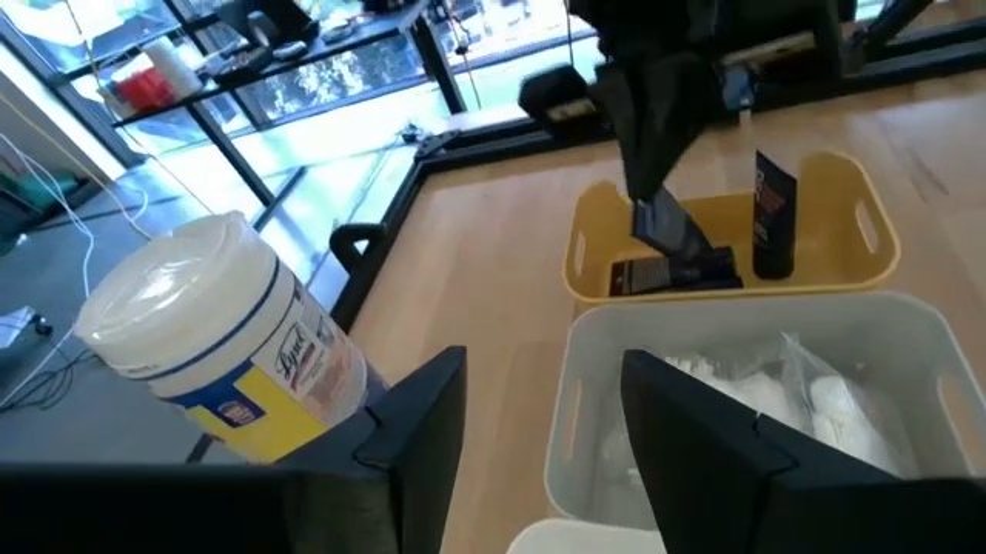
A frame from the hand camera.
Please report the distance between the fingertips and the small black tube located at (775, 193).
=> 0.310 m.
